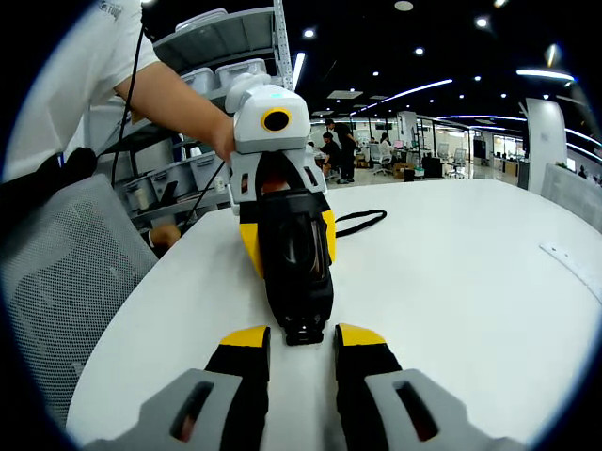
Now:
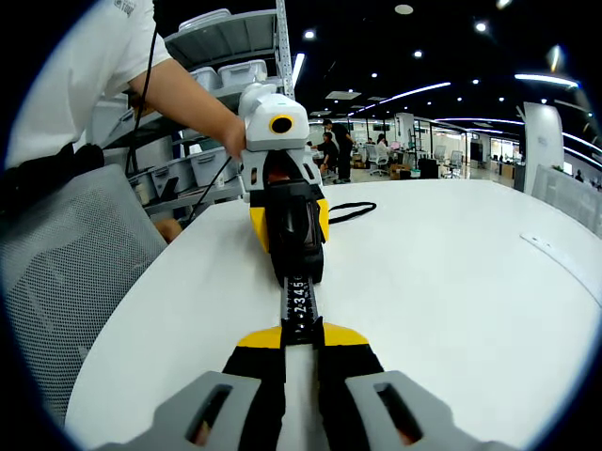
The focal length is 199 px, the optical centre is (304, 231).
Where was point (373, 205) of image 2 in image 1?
[383, 213]
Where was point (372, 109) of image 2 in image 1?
[374, 108]
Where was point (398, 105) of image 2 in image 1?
[400, 104]
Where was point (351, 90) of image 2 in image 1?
[352, 89]
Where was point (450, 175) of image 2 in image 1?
[453, 173]
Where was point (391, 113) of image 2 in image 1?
[394, 111]
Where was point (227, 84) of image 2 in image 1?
[225, 84]
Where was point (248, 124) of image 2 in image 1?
[237, 121]
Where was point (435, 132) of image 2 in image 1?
[438, 129]
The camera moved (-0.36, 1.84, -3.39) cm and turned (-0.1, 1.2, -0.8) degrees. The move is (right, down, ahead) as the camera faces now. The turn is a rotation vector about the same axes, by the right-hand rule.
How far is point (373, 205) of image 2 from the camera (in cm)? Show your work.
Same point in image 1: (383, 213)
Lens distortion: small
Corrected for the turn = (383, 213) rotated by (0.1, -1.2, 0.8) degrees = (378, 214)
Shift in y = 214 - 205 = 9 px, too small to triangulate
Depth by eye ~ 34.4 cm
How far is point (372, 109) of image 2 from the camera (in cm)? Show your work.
Same point in image 1: (374, 108)
Lens distortion: too large to triangulate
Depth by eye ~ 509.2 cm
